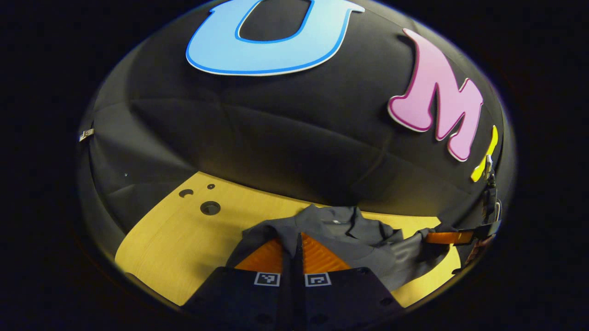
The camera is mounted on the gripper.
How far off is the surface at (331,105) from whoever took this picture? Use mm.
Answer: 214 mm
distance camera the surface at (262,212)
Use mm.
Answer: 359 mm
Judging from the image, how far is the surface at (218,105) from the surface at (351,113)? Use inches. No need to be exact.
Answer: 10 in
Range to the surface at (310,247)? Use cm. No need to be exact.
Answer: 11 cm
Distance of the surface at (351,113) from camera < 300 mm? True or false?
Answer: True
